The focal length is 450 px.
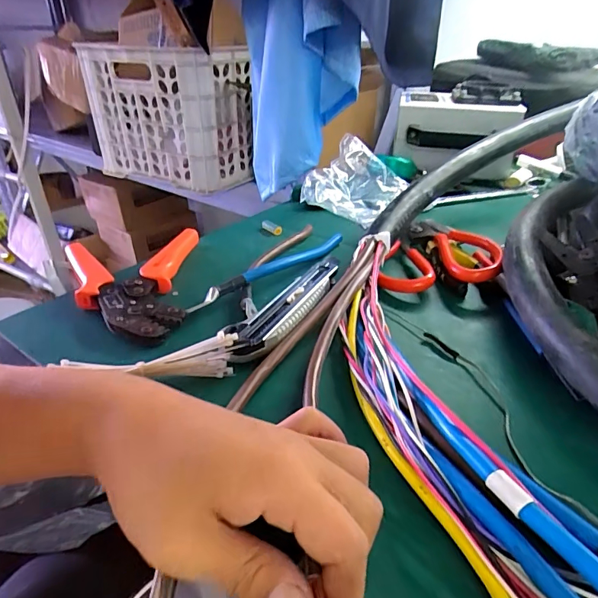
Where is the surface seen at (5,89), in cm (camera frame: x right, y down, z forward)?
(-74.1, -52.9, 114.8)

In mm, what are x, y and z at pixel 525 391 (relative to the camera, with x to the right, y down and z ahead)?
(156, 64, 313)

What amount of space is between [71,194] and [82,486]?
5.583 ft

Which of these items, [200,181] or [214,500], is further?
[200,181]

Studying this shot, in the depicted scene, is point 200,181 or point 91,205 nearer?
point 200,181

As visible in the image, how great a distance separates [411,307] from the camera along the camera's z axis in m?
0.402

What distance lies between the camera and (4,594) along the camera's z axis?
1.535 feet

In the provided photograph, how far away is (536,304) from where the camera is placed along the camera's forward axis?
0.326m

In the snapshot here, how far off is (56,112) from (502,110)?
1.257 meters

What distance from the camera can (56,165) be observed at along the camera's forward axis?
1978 mm

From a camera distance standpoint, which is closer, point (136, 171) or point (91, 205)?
point (136, 171)

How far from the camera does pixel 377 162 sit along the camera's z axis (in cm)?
62.5

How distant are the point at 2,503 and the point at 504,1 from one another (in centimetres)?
177.6

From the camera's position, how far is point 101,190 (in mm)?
1472

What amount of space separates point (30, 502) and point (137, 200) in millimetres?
1028

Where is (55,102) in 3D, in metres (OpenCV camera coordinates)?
(-0.707, -0.570, 1.319)

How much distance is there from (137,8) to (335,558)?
1116 millimetres

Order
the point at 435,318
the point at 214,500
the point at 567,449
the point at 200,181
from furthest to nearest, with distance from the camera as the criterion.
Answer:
1. the point at 200,181
2. the point at 435,318
3. the point at 567,449
4. the point at 214,500

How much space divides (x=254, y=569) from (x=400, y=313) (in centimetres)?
25.8

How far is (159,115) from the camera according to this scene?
90.3 centimetres

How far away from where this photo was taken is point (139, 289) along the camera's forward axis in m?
0.396

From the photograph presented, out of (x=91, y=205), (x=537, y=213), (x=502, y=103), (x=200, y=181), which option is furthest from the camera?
(x=91, y=205)

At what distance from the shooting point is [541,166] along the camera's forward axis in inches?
27.48
